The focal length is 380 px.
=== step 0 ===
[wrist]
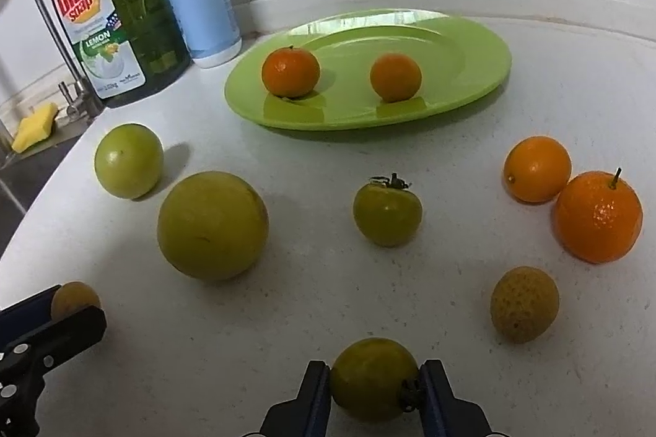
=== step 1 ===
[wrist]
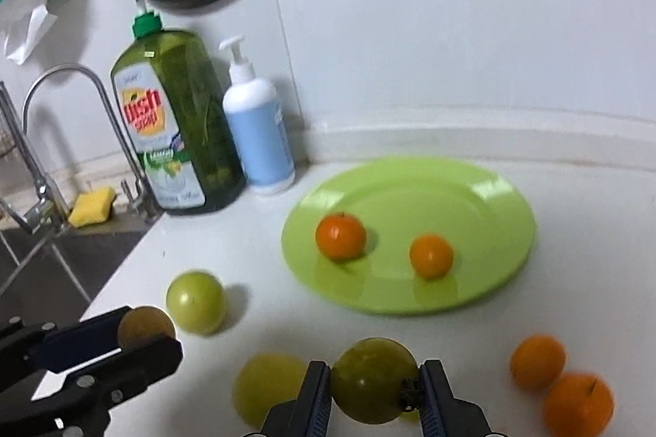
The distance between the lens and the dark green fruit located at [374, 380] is 4 inches.
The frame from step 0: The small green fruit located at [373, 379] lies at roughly 4 inches from the camera.
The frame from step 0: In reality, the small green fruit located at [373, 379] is 1 inch wide.
